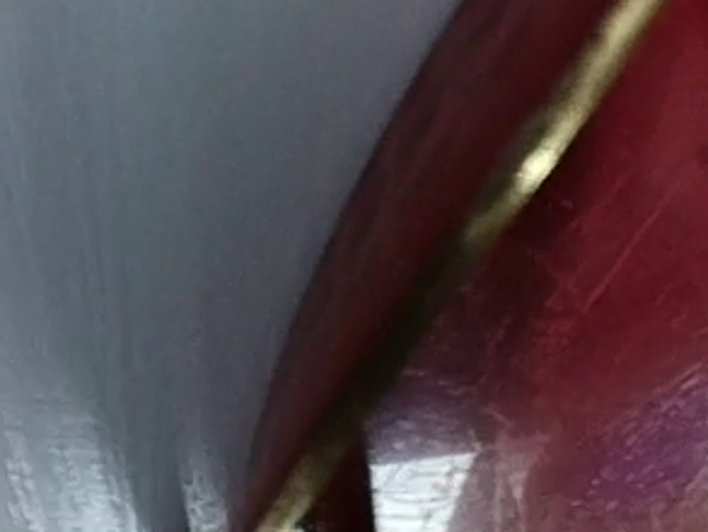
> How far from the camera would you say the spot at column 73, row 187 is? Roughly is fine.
6 centimetres
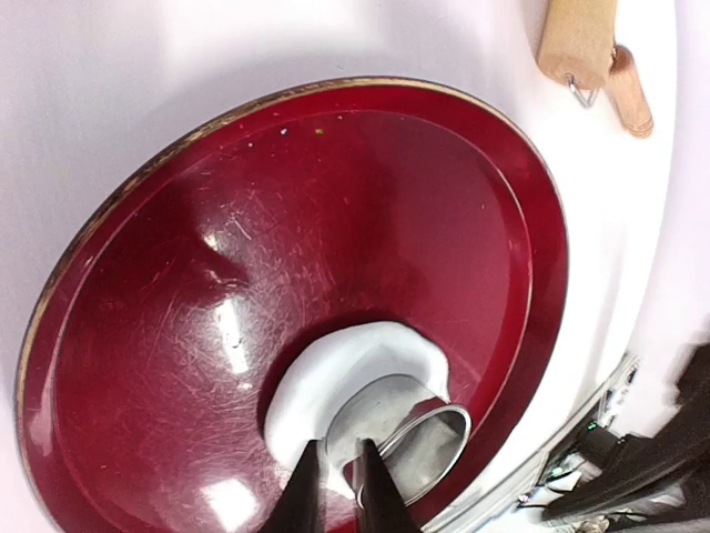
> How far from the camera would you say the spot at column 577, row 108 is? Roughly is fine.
21 centimetres
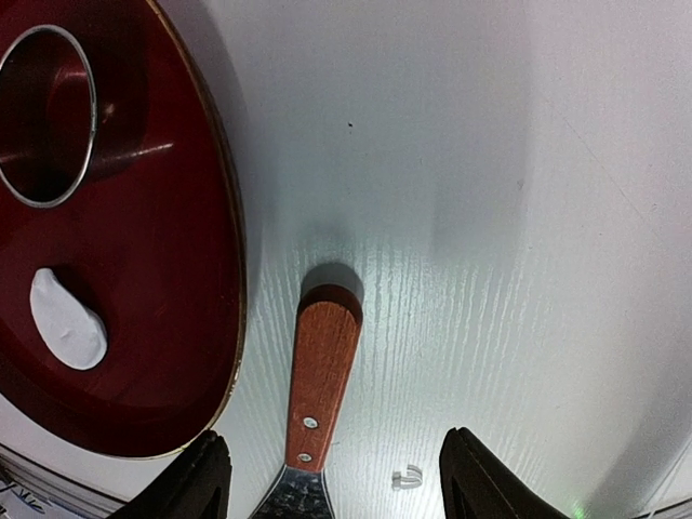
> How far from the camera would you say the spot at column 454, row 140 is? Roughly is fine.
12 centimetres
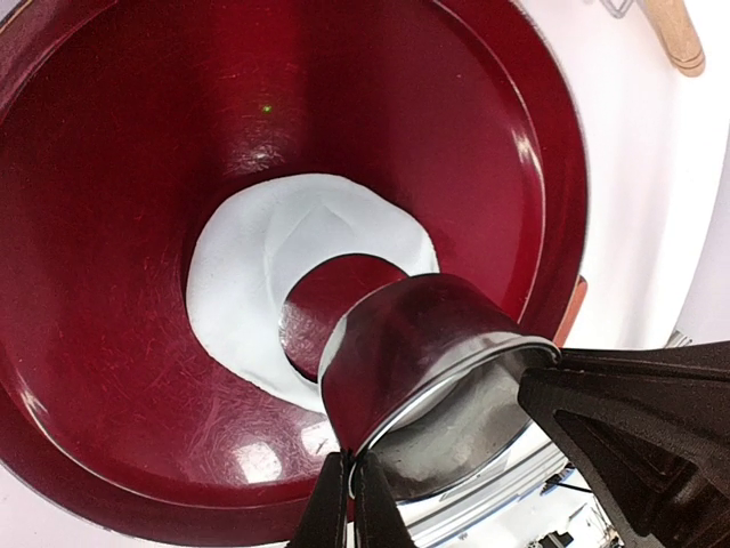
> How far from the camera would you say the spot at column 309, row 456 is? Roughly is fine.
20 centimetres
